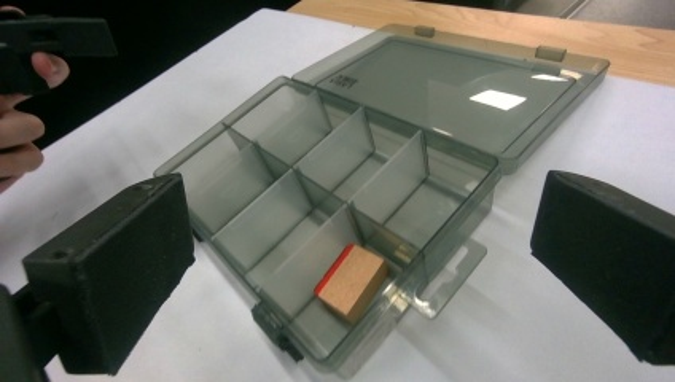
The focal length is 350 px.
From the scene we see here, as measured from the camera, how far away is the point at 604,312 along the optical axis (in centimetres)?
6.7

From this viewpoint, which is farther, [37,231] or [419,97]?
[37,231]

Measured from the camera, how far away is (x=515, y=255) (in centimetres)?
18.4

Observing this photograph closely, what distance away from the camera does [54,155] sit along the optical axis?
0.404 metres

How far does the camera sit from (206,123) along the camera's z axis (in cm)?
35.6

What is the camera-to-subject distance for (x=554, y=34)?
324 mm

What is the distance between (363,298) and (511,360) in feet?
0.237

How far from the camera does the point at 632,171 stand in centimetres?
19.4

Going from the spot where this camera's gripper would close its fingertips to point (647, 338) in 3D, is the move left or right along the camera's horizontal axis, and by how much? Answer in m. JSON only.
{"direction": "right", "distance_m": 0.044}

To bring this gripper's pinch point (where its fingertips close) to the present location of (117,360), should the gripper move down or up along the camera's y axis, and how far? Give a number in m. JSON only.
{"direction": "down", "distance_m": 0.022}

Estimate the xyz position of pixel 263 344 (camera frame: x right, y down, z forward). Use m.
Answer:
(-0.040, 0.085, 0.190)

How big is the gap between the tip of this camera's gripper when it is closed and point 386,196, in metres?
0.095

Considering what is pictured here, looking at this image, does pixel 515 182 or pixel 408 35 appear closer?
pixel 515 182

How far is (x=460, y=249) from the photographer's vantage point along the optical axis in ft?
0.516

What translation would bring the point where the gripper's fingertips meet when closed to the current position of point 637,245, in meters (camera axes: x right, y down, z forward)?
(0.045, 0.003, -0.051)

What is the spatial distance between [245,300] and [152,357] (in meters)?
0.064

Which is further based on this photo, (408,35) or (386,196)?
(408,35)

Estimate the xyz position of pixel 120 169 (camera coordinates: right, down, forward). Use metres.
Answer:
(-0.218, -0.021, 0.346)

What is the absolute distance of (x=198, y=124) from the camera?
359 mm

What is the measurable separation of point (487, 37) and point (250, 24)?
0.318 m

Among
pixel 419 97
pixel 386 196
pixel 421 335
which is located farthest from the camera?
pixel 419 97

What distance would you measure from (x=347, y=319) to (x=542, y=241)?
0.379 feet

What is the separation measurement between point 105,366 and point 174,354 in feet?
0.563

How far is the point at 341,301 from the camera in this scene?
0.176m

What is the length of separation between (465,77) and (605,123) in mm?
106

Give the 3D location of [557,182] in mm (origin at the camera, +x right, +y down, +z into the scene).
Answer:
(49, -2, 77)

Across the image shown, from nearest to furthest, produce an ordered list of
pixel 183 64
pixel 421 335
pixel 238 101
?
1. pixel 421 335
2. pixel 238 101
3. pixel 183 64
